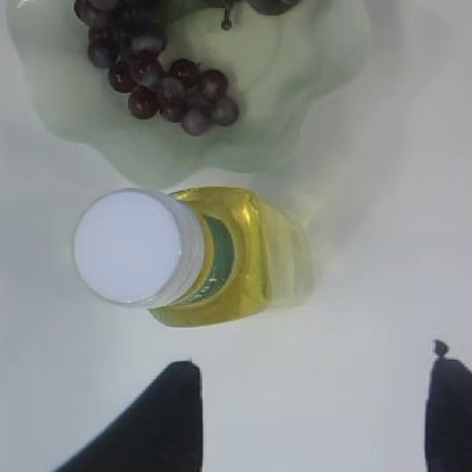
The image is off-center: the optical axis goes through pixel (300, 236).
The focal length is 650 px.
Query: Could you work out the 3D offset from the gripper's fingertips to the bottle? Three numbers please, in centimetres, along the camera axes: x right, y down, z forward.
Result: (-3.7, -2.4, 10.8)
